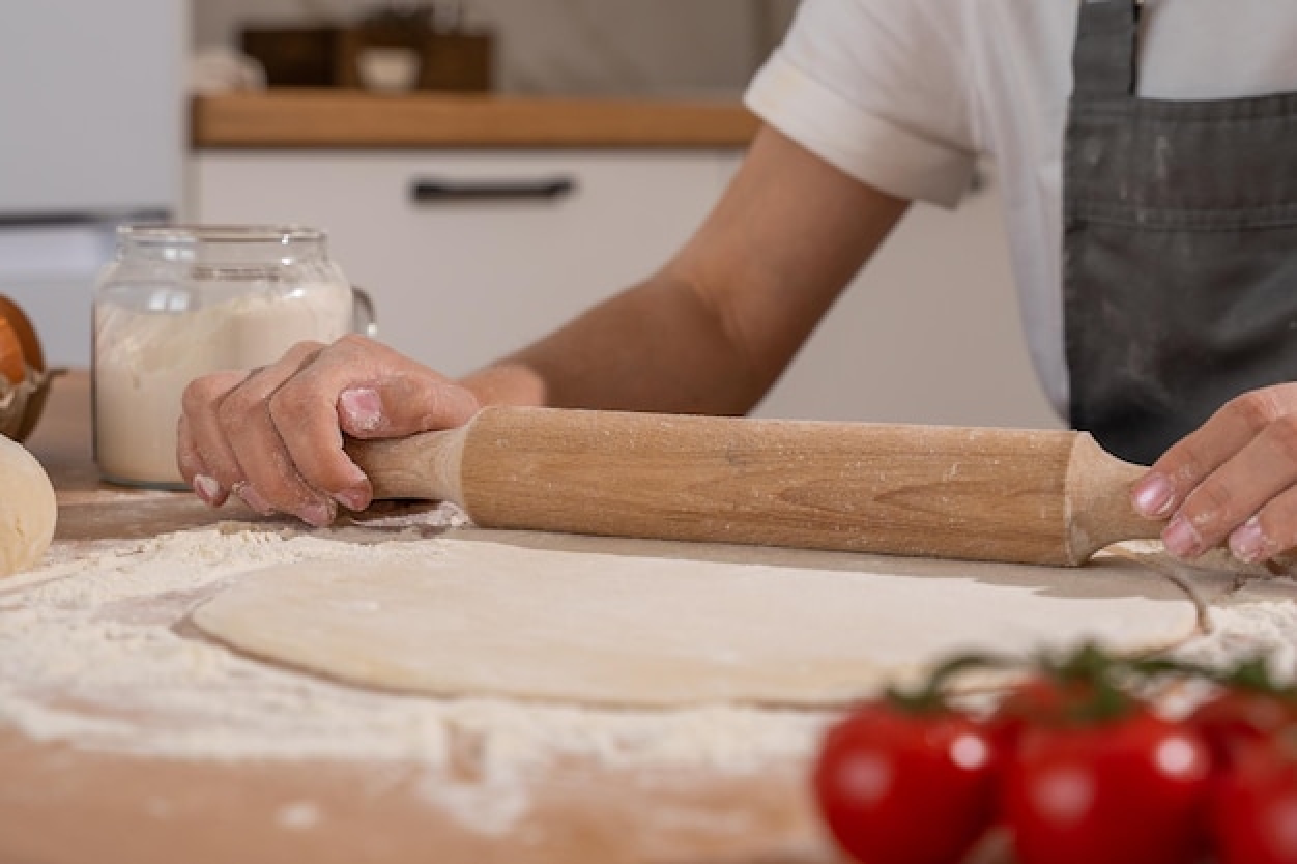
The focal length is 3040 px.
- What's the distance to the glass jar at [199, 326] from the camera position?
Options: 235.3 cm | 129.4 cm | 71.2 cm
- 129.4 cm
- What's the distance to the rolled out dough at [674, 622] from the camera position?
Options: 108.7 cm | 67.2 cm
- 108.7 cm
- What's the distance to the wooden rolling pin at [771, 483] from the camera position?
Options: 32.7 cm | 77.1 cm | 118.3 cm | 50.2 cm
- 118.3 cm
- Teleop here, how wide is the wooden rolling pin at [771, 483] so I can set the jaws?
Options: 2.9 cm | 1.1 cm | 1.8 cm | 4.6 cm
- 4.6 cm
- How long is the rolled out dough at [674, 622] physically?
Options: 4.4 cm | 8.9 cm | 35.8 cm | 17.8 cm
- 35.8 cm
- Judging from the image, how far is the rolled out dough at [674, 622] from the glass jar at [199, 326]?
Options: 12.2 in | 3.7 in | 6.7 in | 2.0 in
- 12.2 in
